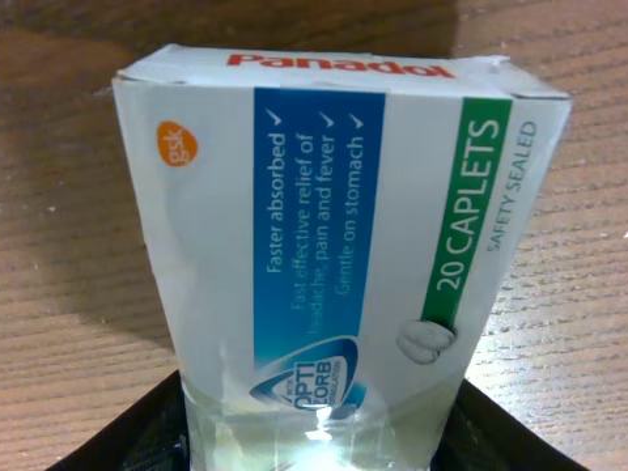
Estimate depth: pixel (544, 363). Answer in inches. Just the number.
4.3
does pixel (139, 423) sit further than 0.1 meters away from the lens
Nope.
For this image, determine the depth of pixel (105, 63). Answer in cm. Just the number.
7.3
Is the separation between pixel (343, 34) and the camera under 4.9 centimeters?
Nope.
